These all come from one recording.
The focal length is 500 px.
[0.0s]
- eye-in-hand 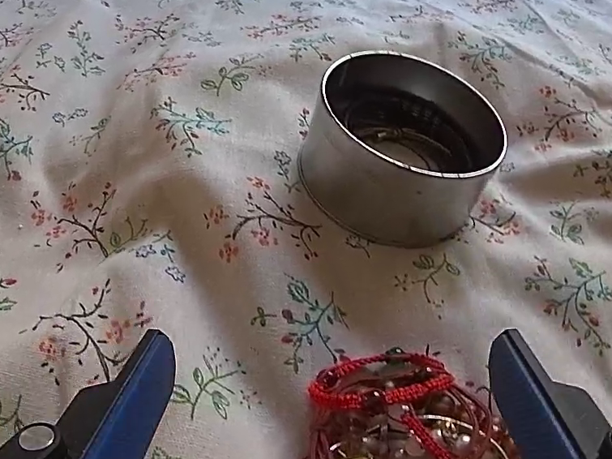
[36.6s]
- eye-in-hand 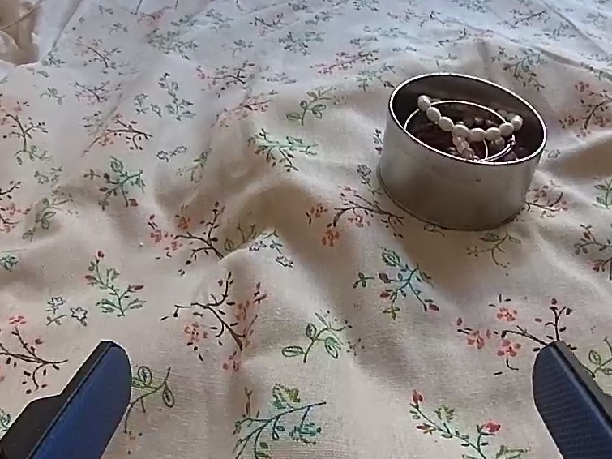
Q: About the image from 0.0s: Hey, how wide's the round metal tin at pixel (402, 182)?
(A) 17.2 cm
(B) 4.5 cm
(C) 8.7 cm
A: (C) 8.7 cm
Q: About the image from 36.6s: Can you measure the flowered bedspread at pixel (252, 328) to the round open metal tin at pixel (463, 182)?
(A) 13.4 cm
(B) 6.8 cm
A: (A) 13.4 cm
